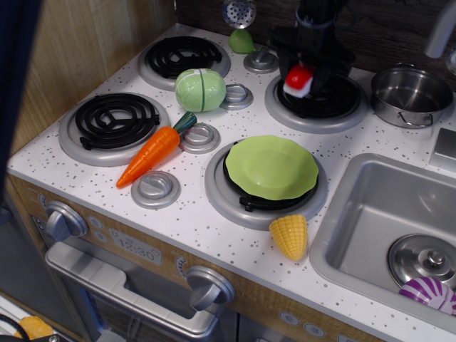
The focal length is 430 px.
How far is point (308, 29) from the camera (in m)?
0.45
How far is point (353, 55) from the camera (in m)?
0.47
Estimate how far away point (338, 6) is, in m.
0.41
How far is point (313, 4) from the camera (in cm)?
41.8
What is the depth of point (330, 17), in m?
0.43
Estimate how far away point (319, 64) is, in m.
0.49
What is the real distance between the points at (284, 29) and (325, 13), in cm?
7.4
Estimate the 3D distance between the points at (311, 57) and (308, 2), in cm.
7.8
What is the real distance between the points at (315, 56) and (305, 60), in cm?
1.3
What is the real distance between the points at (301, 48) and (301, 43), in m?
0.007
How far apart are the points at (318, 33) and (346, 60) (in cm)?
4.6
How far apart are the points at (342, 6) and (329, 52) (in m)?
0.06
